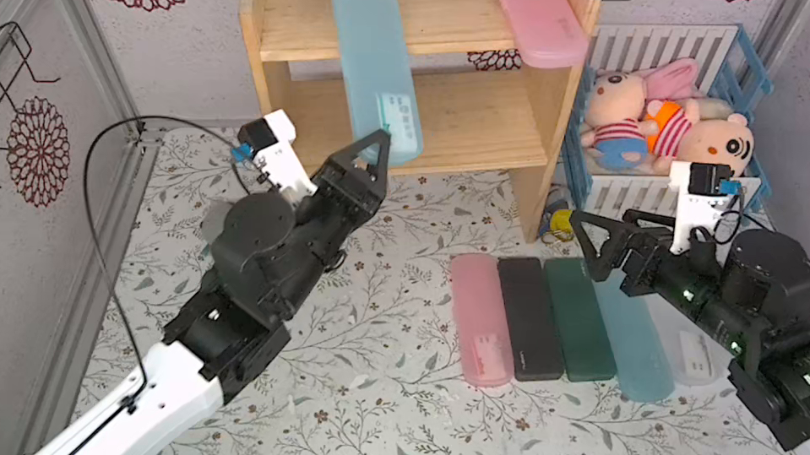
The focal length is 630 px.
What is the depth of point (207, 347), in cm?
51.0
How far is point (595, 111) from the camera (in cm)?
107.8
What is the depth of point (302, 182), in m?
0.592
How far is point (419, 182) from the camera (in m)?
1.150
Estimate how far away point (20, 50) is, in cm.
86.7
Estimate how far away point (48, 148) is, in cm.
100.4
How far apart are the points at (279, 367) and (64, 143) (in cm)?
52.6
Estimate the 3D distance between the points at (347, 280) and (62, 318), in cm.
46.9
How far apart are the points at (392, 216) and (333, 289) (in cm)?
17.3
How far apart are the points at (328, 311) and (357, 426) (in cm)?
18.7
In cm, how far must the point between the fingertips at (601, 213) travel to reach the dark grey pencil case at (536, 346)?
30.7
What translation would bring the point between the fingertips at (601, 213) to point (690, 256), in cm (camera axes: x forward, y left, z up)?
-9.8, -5.5, -3.6
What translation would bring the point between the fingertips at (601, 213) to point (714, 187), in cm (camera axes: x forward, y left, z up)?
-11.7, -6.9, 3.0
